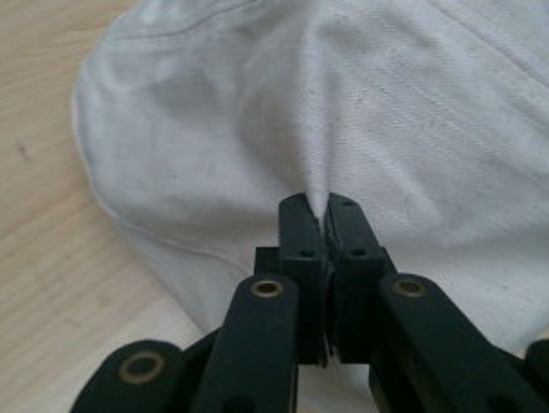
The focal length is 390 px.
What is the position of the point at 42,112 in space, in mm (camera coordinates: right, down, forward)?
(-130, -52, 216)

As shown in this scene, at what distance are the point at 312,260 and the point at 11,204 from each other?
0.181 meters

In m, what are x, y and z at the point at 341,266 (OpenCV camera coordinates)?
(0.014, 0.012, 0.080)

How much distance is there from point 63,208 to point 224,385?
17.6 cm

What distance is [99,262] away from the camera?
184 millimetres

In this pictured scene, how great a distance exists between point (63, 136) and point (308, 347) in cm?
18.9

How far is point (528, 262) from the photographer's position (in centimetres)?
14.4

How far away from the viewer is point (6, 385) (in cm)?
16.4

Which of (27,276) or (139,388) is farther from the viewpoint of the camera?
(27,276)

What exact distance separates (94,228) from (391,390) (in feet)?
0.538

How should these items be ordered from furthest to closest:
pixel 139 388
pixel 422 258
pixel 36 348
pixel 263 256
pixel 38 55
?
pixel 38 55 > pixel 36 348 > pixel 422 258 > pixel 263 256 > pixel 139 388

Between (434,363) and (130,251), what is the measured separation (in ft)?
0.528

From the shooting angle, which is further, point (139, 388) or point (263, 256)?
point (263, 256)

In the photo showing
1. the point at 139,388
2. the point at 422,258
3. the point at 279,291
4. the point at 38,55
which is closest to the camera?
the point at 139,388

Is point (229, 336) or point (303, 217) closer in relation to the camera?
point (229, 336)

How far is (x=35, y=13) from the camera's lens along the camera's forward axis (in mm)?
244

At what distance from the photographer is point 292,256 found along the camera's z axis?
8.1 cm

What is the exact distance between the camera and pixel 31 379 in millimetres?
165

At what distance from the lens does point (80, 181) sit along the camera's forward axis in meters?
0.200

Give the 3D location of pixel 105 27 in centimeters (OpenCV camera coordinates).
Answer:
(-10.6, -11.1, 24.0)

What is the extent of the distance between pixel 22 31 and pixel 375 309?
0.272 m

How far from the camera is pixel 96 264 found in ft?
0.603

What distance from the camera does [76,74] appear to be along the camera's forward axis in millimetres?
226
